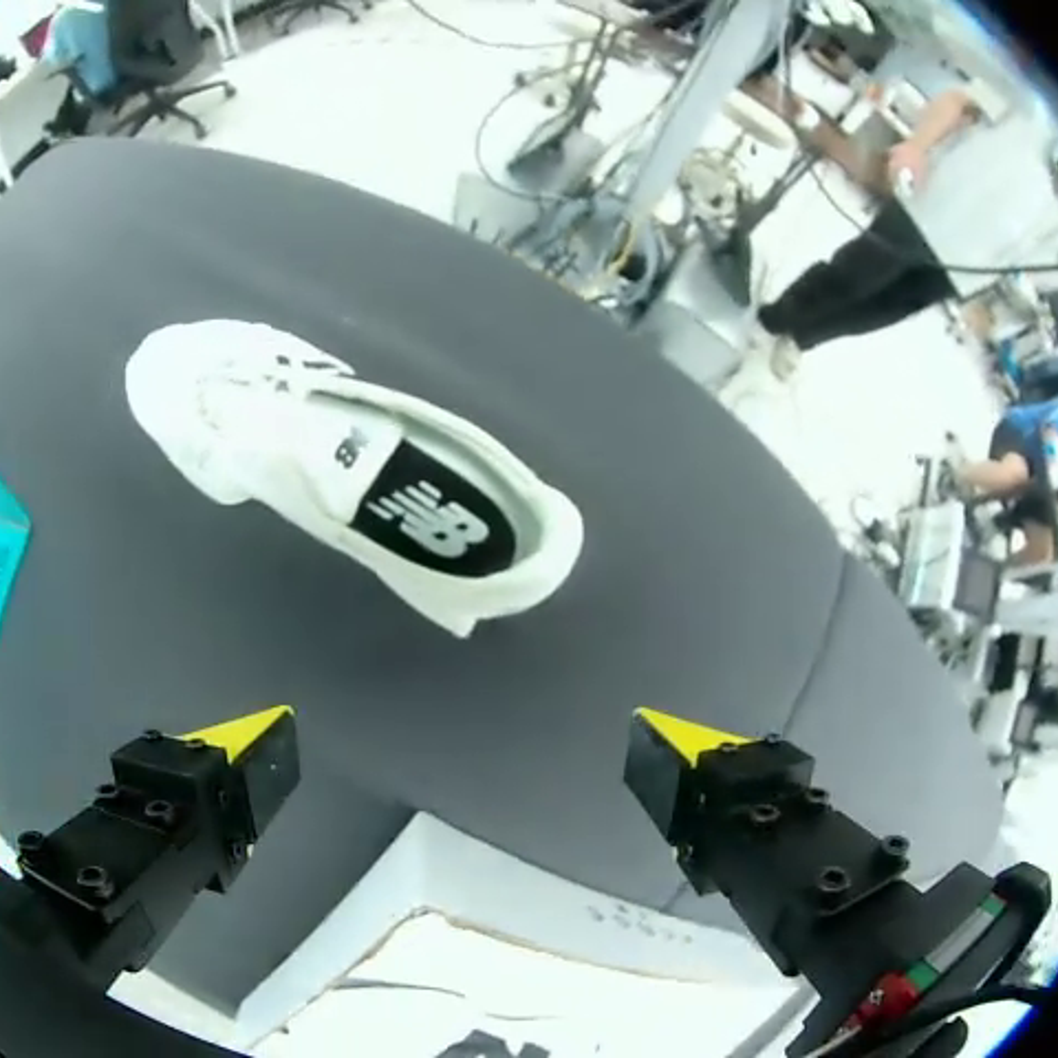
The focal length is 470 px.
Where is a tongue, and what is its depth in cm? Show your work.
Position in the image: (344, 446)
Edge pixels: (314, 486), (364, 408)
Apparent size = √((364 − 314)² + (486 − 408)²) = 93 px
True size ≈ 4.0 cm
Distance = focal length × true size / apparent size = 470 × 4.0 / 93 = 20.2 cm
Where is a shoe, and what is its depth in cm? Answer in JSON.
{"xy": [256, 413], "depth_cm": 20.3}
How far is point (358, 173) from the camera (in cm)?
115.2
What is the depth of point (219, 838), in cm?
6.4
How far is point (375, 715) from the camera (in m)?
0.27
